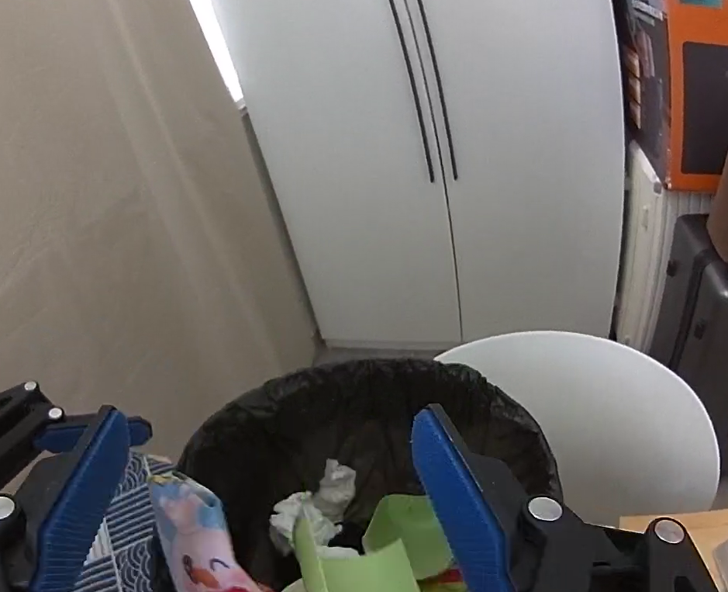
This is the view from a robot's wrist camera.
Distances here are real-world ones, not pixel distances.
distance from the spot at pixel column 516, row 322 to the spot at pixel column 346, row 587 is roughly 1.30 m
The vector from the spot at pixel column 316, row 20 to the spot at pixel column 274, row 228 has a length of 0.63 m.
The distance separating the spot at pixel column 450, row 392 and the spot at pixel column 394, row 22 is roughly 0.98 m.
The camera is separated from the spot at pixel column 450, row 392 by 0.32 m.
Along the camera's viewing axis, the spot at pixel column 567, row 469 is 0.46 m out.
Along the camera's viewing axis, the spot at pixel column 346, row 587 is 0.26 m out.
